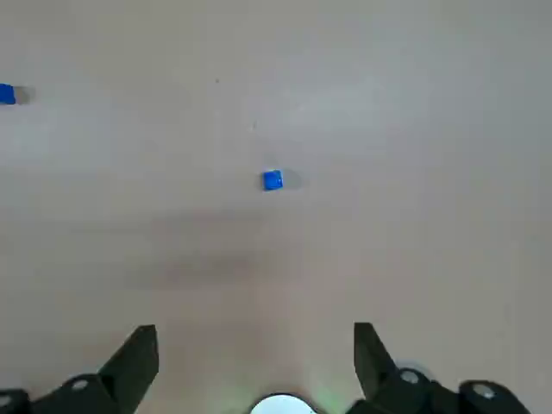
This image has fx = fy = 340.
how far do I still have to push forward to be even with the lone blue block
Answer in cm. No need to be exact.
44
